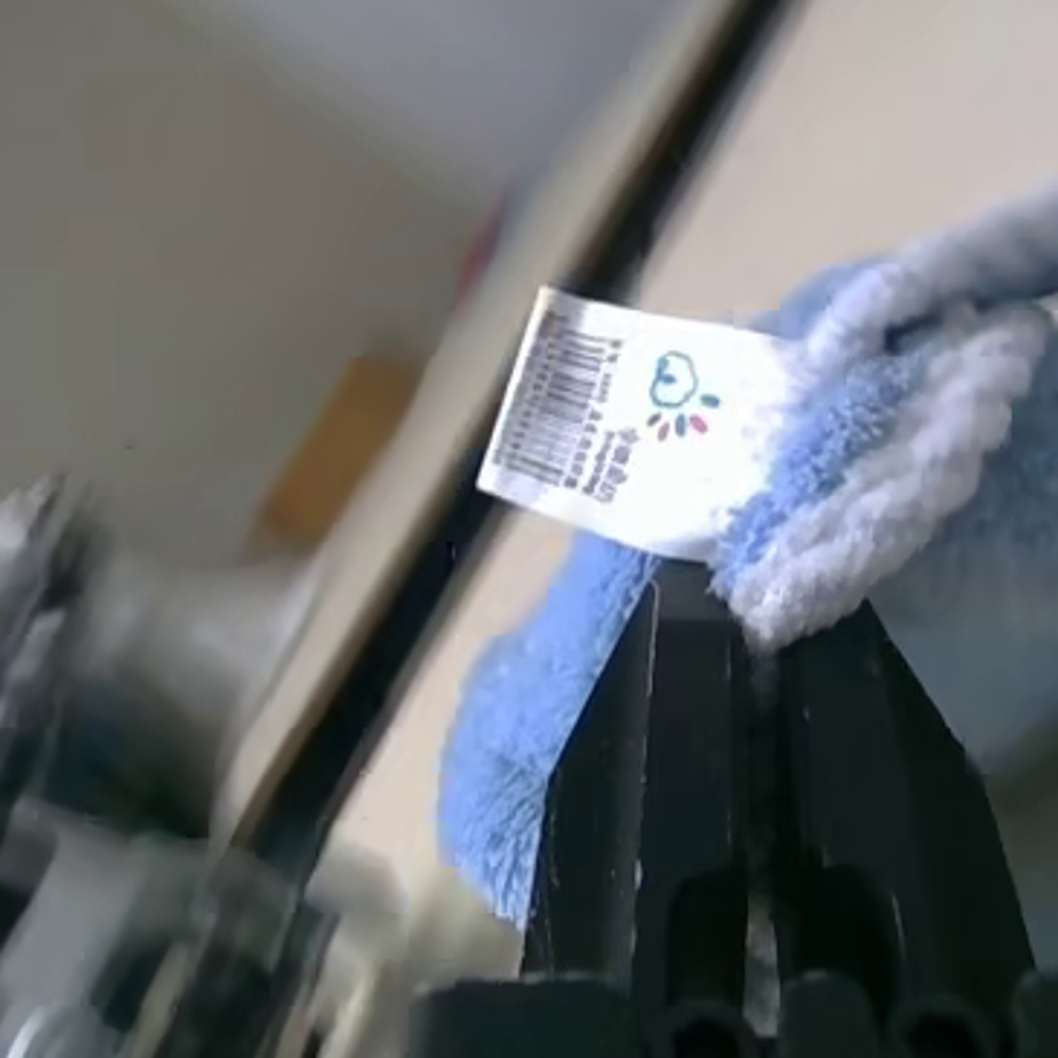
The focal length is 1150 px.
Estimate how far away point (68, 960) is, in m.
0.326
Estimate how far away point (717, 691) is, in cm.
9.2
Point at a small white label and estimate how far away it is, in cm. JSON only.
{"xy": [636, 424], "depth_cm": 13.6}
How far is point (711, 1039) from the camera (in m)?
0.067
